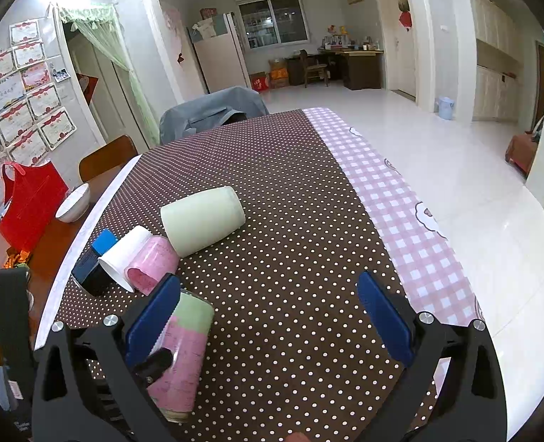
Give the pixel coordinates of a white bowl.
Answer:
[73, 203]

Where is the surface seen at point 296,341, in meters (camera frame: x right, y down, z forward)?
(0.025, 0.121, 0.197)

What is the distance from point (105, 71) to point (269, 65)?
11.728ft

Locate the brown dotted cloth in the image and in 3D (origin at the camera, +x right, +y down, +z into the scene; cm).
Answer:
[285,241], at (1.8, 2.7, 29.1)

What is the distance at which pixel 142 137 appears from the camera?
2016 mm

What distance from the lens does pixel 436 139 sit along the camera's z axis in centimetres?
166.3

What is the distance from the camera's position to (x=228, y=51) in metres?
2.75

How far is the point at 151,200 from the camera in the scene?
0.45 metres

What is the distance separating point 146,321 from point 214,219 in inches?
8.28

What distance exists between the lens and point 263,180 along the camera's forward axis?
15.71 inches

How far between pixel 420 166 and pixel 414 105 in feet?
5.79

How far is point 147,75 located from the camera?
163.2cm

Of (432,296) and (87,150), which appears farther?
(87,150)

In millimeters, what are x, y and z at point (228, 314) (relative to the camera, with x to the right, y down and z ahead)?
(-49, 107, 233)

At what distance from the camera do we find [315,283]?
23.9cm

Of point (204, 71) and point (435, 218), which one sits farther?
point (204, 71)

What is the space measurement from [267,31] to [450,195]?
462.2 cm

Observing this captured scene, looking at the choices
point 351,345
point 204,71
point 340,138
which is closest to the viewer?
point 351,345

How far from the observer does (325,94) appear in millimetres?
3128
